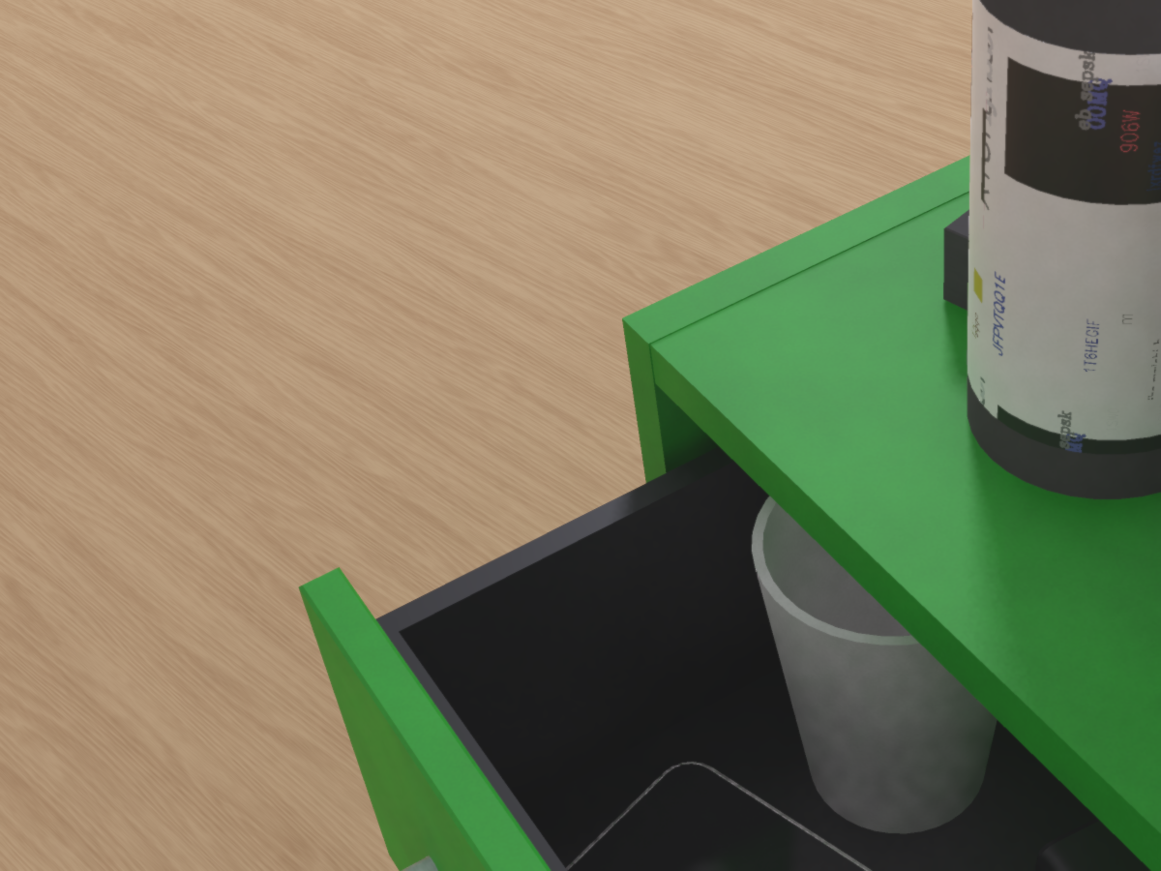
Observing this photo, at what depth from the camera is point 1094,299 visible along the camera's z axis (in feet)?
1.335

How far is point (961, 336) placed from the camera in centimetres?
49.8

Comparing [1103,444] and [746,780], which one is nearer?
[1103,444]

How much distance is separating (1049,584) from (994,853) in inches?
5.46

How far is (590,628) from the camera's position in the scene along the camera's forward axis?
0.539m

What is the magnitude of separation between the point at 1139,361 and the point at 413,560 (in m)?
0.512

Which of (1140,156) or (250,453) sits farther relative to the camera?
(250,453)

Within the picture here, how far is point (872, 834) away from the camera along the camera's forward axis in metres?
0.546

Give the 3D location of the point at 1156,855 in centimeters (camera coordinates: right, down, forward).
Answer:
(11.9, 8.7, 38.1)

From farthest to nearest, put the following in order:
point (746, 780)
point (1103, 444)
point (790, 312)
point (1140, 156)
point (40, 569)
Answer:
point (40, 569) → point (746, 780) → point (790, 312) → point (1103, 444) → point (1140, 156)

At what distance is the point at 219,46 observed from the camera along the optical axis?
1273 mm

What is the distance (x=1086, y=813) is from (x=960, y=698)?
0.077 m

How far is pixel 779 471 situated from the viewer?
0.470 m

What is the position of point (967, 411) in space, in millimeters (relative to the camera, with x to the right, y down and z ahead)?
(100, -6, 475)

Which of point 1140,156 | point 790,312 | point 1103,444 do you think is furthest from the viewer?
point 790,312

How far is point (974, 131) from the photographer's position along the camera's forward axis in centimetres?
41.1

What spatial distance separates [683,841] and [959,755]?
8.5 centimetres

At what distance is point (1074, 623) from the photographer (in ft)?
1.375

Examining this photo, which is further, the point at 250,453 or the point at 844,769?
the point at 250,453

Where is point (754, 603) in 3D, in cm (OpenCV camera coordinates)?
(5.4, 5.2, 57.2)

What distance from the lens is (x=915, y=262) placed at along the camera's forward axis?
20.61 inches

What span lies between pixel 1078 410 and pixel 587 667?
180mm

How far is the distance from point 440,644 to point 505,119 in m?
0.696
